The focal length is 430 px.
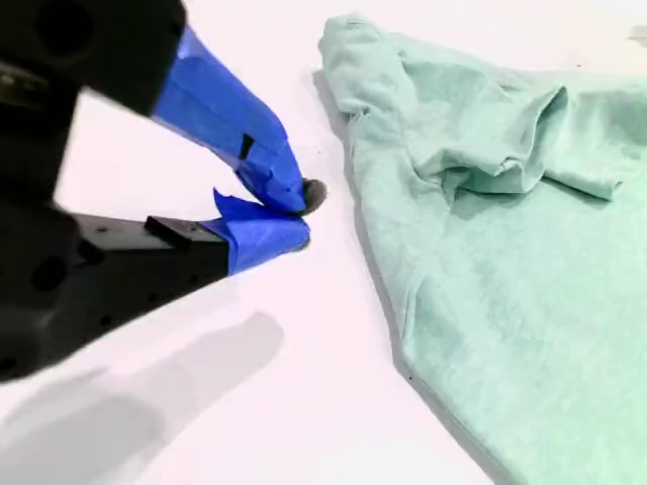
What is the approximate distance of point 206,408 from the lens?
0.437 ft

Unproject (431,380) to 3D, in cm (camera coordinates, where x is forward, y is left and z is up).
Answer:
(13.7, -2.7, -5.1)

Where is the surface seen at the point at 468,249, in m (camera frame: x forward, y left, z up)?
(0.180, -0.051, -0.007)

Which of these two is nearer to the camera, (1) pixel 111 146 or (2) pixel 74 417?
(2) pixel 74 417

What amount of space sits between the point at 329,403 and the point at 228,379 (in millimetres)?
33

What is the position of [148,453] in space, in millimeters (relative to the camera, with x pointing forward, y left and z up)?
(124, 55, -67)

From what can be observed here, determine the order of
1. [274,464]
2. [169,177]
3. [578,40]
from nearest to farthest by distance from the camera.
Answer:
[274,464], [169,177], [578,40]

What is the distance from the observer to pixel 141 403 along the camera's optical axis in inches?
5.30

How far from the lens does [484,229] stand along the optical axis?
188 mm

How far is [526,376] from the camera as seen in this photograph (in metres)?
0.14

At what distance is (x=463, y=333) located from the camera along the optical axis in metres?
0.15

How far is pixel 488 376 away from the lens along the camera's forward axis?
137 millimetres

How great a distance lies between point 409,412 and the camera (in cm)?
13.2

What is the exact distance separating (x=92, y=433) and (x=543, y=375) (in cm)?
13.6

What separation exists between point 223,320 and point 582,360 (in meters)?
0.12

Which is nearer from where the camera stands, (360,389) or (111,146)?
(360,389)

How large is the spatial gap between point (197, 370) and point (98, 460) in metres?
0.03

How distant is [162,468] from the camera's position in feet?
0.40

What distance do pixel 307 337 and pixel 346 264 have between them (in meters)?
0.04

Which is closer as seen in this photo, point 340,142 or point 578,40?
point 340,142

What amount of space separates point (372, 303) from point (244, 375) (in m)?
0.05

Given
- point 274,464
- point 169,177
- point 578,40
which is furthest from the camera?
point 578,40

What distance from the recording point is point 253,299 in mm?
164
